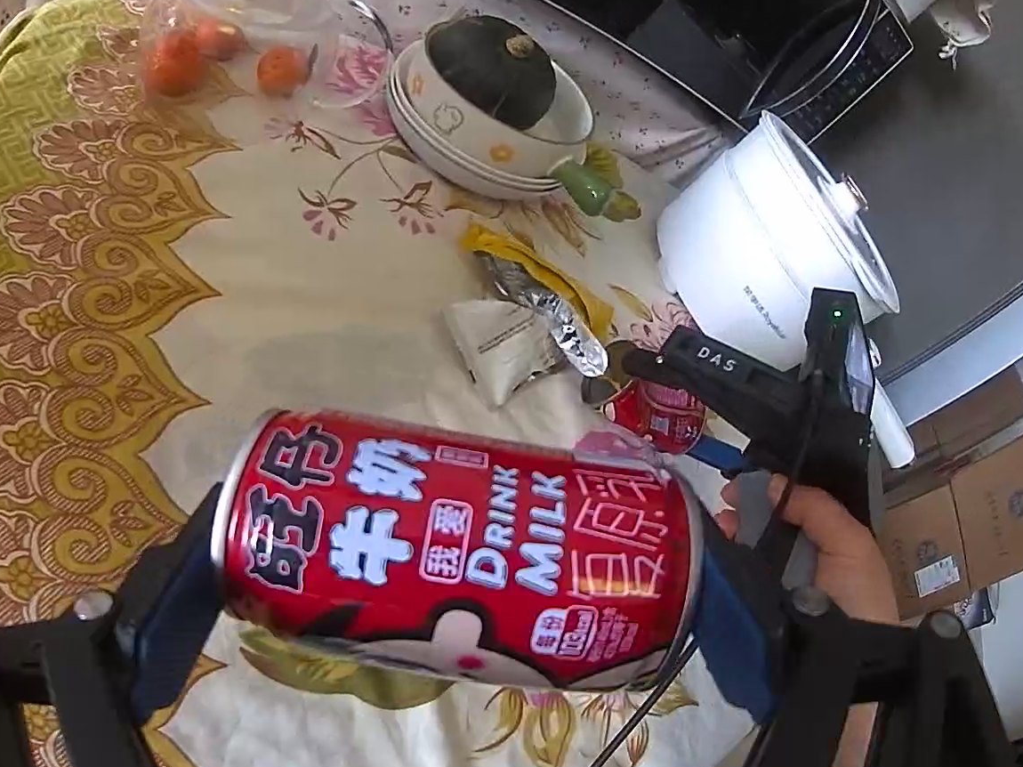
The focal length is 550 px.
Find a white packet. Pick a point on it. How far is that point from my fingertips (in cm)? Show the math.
Where the fingertips would meet: pixel (447, 487), depth ≈ 13.1 cm
White packet: pixel (504, 345), depth ≈ 32.6 cm
Ahead = object depth - fingertip depth = 32.6 - 13.1 = 19.5 cm
Right of the fingertips ≈ 3.4 cm
Down from the fingertips ≈ -3.4 cm
Distance = sqrt(ahead^2 + right^2 + down^2) = sqrt(19.5^2 + 3.4^2 + (-3.4)^2) = 20.1 cm
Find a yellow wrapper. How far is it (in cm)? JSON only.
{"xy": [535, 265], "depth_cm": 35.6}
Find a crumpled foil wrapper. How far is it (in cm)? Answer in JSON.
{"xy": [562, 318], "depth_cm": 33.6}
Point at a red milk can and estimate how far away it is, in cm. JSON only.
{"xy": [455, 550], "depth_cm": 8.9}
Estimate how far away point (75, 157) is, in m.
0.252
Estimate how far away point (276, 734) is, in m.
0.178
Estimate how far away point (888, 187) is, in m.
0.547
